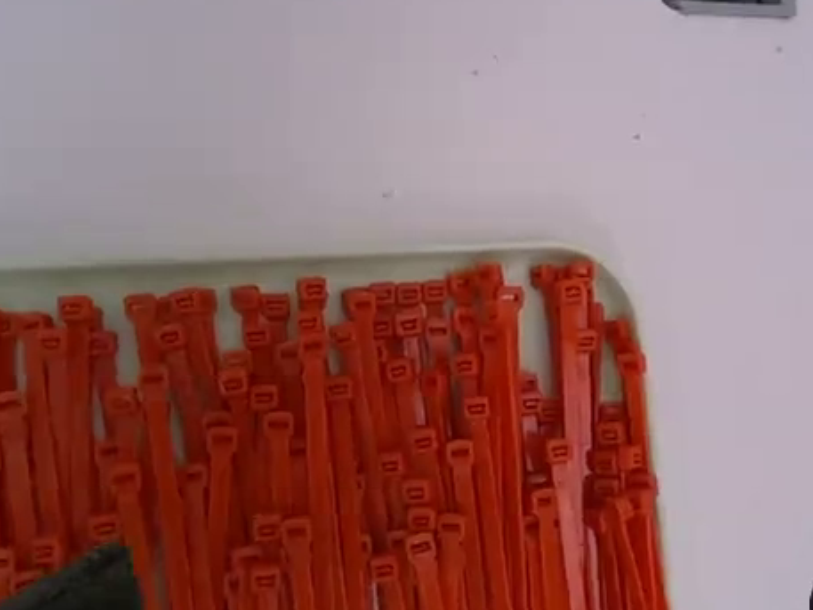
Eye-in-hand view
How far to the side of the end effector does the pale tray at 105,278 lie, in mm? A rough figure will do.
left by 123 mm

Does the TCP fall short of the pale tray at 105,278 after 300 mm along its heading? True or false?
false

